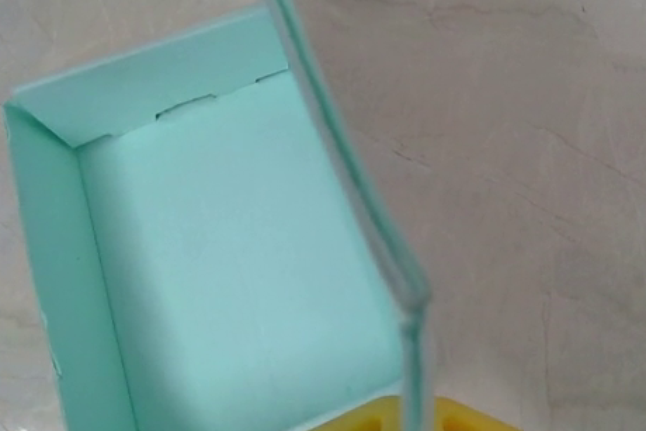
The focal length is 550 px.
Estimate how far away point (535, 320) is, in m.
0.210
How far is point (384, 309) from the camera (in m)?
0.210
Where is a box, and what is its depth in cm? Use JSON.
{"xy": [232, 288], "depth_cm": 21.2}
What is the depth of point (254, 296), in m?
0.211
